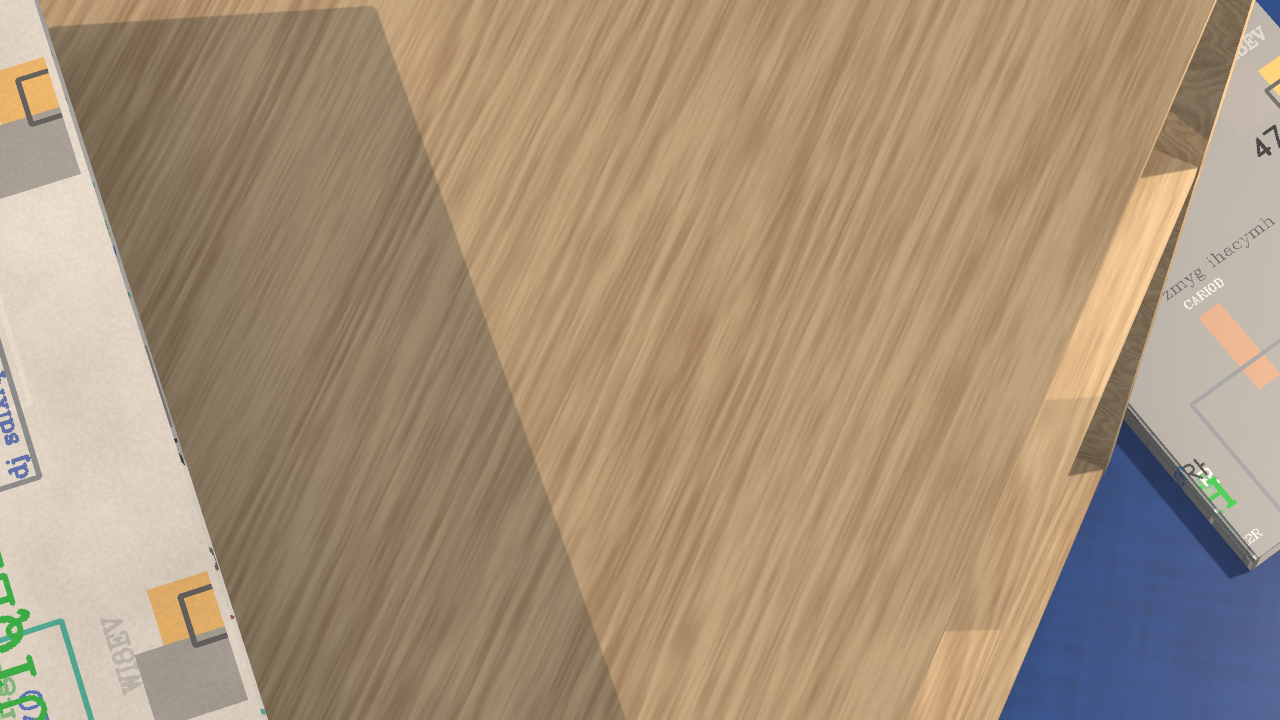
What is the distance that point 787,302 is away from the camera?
0.818 metres

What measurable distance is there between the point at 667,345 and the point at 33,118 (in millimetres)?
132

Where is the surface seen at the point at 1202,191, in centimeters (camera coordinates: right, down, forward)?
(18.5, -5.6, 135.1)

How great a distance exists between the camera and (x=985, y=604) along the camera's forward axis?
1051 millimetres

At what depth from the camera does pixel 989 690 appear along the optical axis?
1.296 metres

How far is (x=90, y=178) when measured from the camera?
78.4 centimetres

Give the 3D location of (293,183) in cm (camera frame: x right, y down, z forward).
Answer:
(-7.0, -3.6, 82.8)

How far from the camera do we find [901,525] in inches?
31.57

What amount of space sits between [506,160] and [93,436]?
0.113 meters

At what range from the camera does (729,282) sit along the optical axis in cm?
82.0

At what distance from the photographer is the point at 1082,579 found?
131.7 cm

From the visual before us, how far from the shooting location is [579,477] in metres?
0.805

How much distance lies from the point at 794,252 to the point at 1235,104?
569mm

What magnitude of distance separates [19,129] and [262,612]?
104 millimetres

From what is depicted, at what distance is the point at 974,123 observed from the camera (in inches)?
32.76

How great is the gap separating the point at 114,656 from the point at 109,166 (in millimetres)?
123

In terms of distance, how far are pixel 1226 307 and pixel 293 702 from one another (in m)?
0.610

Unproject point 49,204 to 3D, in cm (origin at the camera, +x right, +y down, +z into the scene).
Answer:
(-11.3, -3.0, 78.2)
